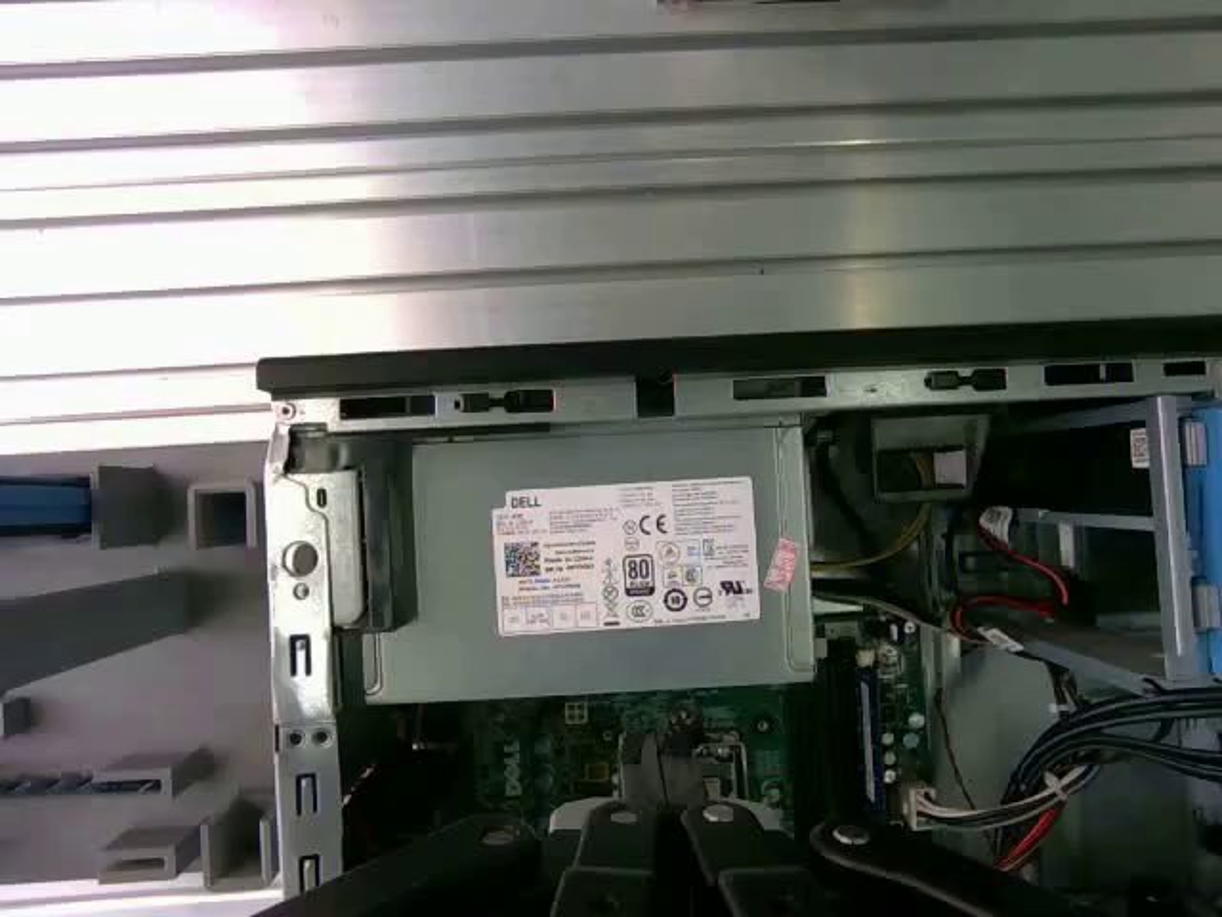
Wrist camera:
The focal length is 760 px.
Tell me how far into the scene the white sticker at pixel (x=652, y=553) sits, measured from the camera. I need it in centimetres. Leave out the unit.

22.3

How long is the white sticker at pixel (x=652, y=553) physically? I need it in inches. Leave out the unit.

3.0

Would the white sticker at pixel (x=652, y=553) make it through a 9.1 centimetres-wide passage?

Yes

